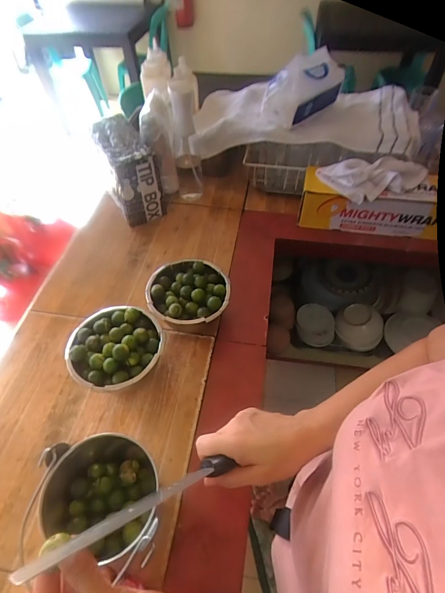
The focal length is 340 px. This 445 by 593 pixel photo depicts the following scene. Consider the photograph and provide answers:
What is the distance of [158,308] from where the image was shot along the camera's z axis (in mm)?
645

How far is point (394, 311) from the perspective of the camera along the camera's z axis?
4.468 ft

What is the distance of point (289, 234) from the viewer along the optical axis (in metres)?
0.839

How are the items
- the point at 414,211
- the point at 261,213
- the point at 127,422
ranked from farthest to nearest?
the point at 261,213
the point at 414,211
the point at 127,422

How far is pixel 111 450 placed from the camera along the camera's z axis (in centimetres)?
49.6

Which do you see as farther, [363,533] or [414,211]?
[414,211]

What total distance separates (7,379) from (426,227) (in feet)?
3.030

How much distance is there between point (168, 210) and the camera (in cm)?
91.2

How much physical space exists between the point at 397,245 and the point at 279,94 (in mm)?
451

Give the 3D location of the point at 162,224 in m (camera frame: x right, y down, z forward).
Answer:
(-0.151, -0.181, 0.861)

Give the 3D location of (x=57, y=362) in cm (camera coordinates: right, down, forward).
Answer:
(-31.3, 12.5, 64.7)

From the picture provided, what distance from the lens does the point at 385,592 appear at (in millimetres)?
192

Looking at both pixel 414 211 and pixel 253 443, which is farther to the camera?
pixel 414 211

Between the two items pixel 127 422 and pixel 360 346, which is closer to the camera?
pixel 127 422

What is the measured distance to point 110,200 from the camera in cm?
92.0

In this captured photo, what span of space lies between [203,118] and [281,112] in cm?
36.2

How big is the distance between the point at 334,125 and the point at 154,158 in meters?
0.454

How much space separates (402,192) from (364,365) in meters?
0.763

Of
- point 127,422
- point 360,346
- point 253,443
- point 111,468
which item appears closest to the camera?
point 253,443

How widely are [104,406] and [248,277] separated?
1.304 feet

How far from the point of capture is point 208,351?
0.651 meters

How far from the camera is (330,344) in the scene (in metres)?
1.322

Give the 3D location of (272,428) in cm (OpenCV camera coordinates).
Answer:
(5.3, 14.0, 36.4)
